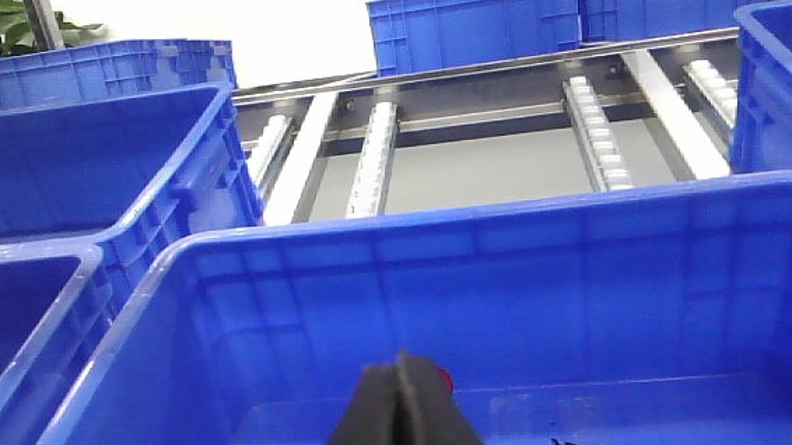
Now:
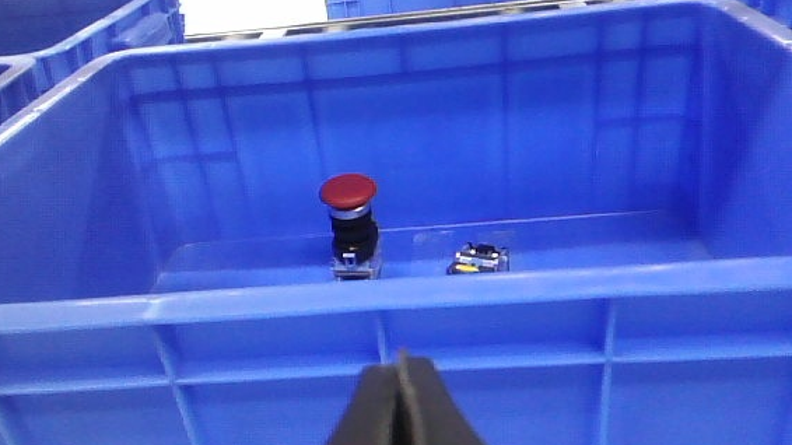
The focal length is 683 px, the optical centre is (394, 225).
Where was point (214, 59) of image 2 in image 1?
[281, 244]
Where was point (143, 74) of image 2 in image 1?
[210, 260]
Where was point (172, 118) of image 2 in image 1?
[240, 296]
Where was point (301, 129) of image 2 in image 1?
[370, 303]
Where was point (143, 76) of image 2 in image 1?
[210, 261]
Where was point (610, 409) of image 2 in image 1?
out of view
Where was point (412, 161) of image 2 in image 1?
[486, 331]
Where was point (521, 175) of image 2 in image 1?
[603, 342]
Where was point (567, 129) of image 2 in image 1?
[653, 300]
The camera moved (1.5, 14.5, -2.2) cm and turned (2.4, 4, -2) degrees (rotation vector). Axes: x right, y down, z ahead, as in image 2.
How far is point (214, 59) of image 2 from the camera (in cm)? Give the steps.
Same point in image 1: (281, 244)
Lens distortion: small
With the camera's turn undone = (281, 244) rotated by (-2.4, -4, 2) degrees = (230, 268)
Parallax in y = 268 − 59 = 209 px
Pixels from centre = 268 − 225 = 43 px
Depth = (focal length × move down − pixels from centre × move ahead) / parallax = (683 × 14.5 − 43 × (-2.2)) / 209 = (9903.5 − (-94.6)) / 209 = 9998.1 / 209 = 47.8 cm
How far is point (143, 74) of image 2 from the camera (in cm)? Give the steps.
Same point in image 1: (210, 260)
Lens distortion: small
With the camera's turn undone = (210, 260) rotated by (-2.4, -4, 2) degrees = (156, 282)
Parallax in y = 282 − 74 = 208 px
Pixels from centre = 282 − 225 = 57 px
Depth = (focal length × move down − pixels from centre × move ahead) / parallax = (683 × 14.5 − 57 × (-2.2)) / 208 = (9903.5 − (-125.4)) / 208 = 10028.9 / 208 = 48.2 cm
